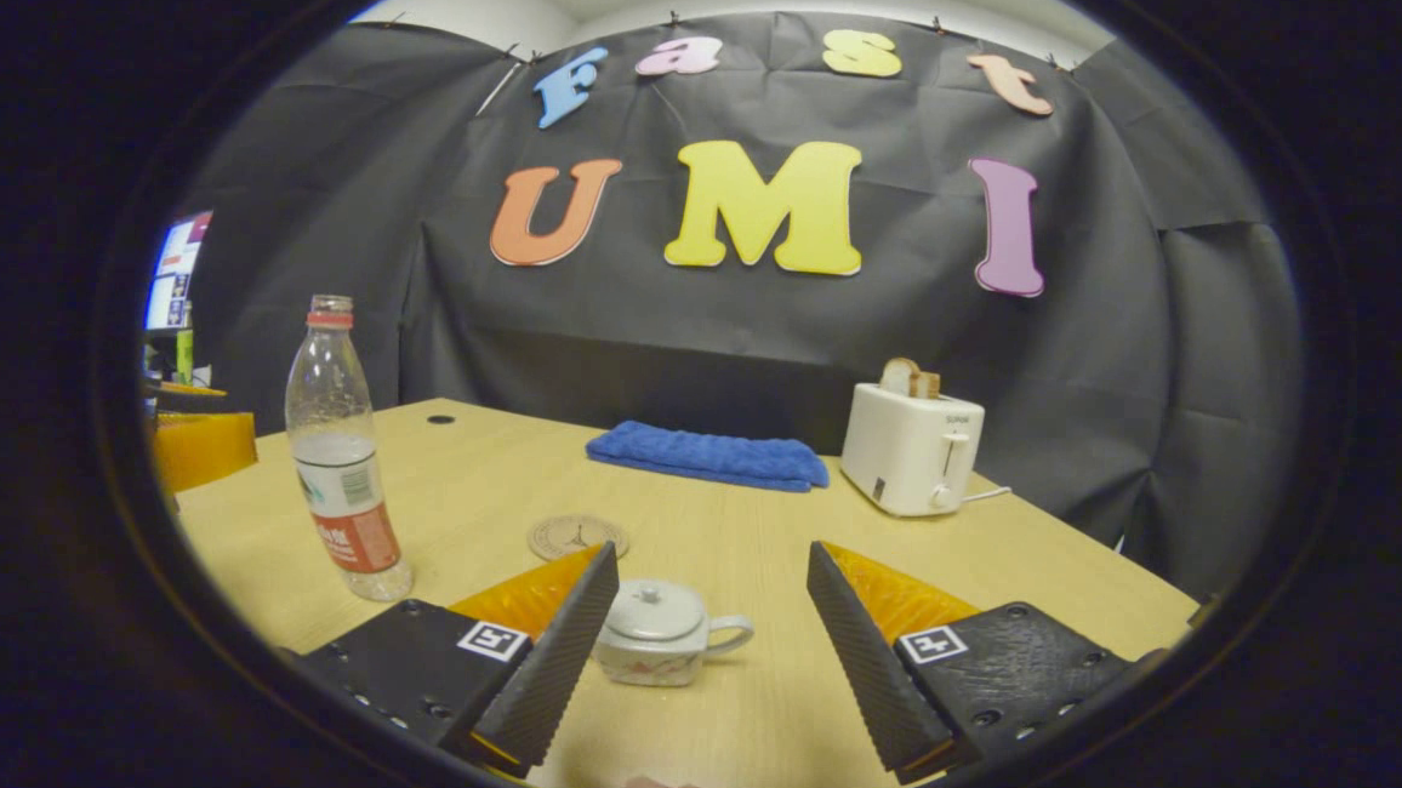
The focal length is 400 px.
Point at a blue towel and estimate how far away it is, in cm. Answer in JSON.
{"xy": [779, 464], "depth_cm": 60.0}
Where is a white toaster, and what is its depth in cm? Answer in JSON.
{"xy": [913, 434], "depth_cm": 43.9}
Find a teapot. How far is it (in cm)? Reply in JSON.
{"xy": [654, 646], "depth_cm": 14.8}
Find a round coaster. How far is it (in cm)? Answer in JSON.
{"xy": [563, 535], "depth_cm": 33.7}
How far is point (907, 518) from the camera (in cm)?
45.3
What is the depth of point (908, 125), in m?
0.56
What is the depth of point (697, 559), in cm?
33.8
